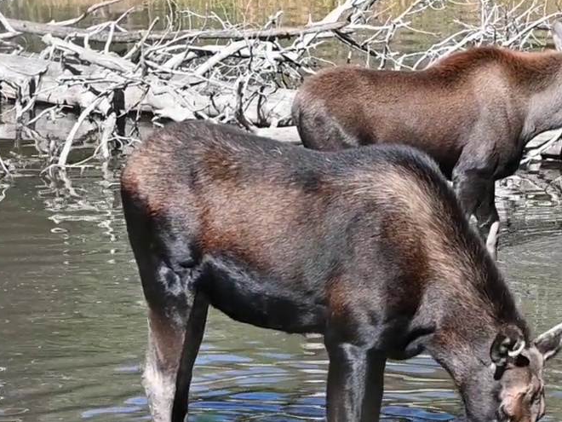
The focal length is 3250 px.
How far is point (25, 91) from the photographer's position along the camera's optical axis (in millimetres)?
30421

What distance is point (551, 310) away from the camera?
20.3 meters

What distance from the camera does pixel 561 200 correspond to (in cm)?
2738

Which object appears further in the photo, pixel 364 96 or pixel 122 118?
pixel 122 118

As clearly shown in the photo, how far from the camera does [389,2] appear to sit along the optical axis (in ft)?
146

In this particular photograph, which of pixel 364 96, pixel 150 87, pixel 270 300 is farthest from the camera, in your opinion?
pixel 150 87

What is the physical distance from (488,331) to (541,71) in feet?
30.5

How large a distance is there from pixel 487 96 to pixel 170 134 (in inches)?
308

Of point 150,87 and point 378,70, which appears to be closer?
point 378,70

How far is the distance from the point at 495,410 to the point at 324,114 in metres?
7.97

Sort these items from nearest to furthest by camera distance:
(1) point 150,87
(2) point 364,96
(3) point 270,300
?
(3) point 270,300
(2) point 364,96
(1) point 150,87

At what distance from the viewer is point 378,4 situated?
44322 millimetres

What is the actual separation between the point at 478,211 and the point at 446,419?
5.91 metres

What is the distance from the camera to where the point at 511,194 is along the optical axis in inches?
1094

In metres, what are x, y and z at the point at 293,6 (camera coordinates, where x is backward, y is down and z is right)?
(-43.04, -2.70, 0.16)

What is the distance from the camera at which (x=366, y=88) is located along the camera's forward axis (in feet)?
70.0

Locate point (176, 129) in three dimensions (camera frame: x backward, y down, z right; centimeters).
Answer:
(-1441, -36, -46)

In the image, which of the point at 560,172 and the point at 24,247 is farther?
the point at 560,172

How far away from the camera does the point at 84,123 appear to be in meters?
31.2

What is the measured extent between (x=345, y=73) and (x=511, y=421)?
8.53 m

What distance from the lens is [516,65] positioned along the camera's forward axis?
73.0ft

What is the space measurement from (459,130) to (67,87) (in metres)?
9.13

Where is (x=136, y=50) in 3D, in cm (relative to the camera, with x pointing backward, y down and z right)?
(-2955, -145, -131)
